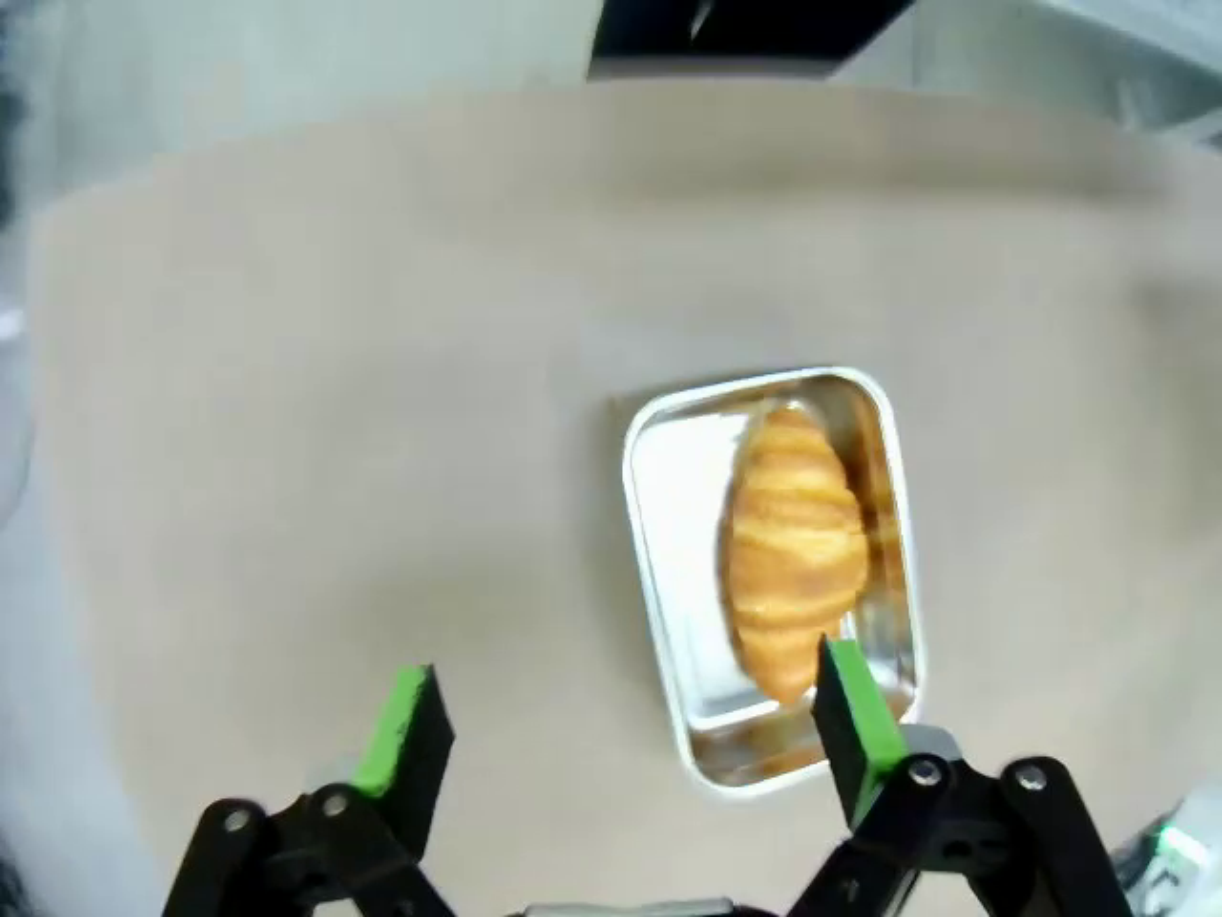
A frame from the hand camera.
(1) How wide is the bread near (795, 562), so I know how far to open the claw?
Options: 7.0 centimetres | 32.1 centimetres | 11.6 centimetres | 19.3 centimetres
Solution: 7.0 centimetres
(2) how far the container near (749, 746) from the bread near (795, 562)
Options: 18.1 centimetres | 10.6 centimetres | 3.6 centimetres | 6.2 centimetres
Solution: 10.6 centimetres
(3) Depth of the container near (749, 746) from the viewer?
Options: 33.9 centimetres | 65.2 centimetres
Solution: 33.9 centimetres
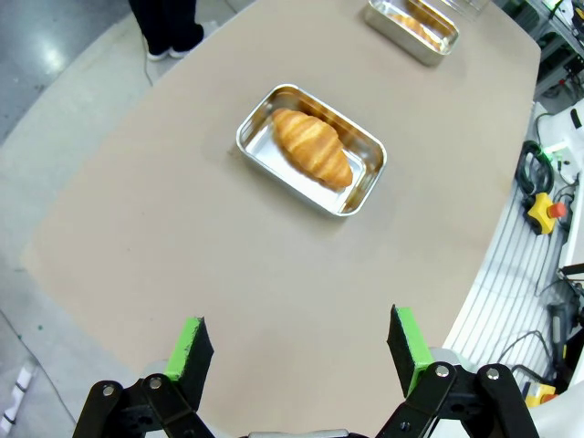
(4) How wide is the croissant near (311, 143), so I know how far to open the claw?
Options: 4.0 centimetres | 7.1 centimetres
Solution: 7.1 centimetres
(5) Depth of the croissant near (311, 143) from the viewer?
Options: 25.7 centimetres | 43.5 centimetres | 15.1 centimetres | 8.9 centimetres
Solution: 43.5 centimetres
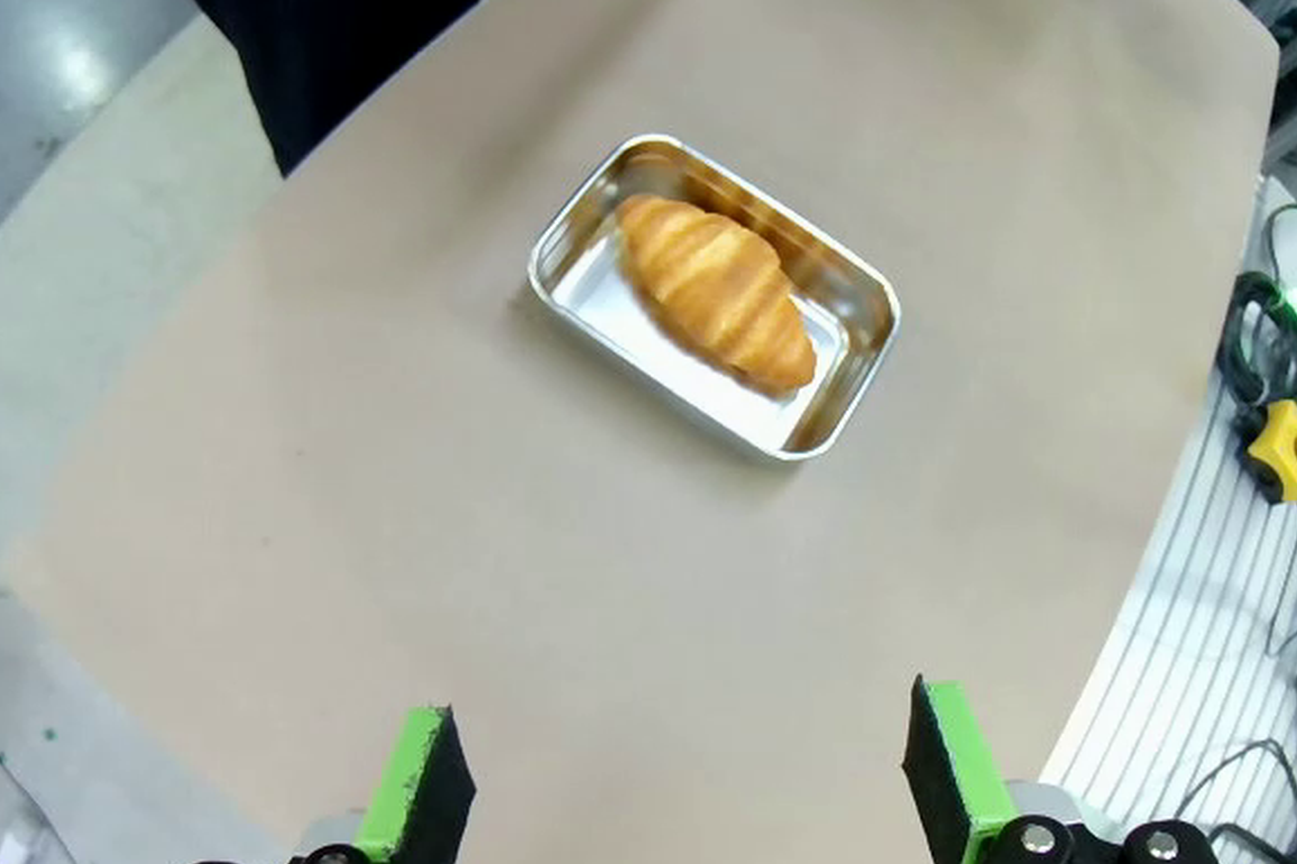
(6) Depth of the croissant near (710, 279) from the viewer?
Options: 43.5 centimetres | 89.5 centimetres
Solution: 43.5 centimetres
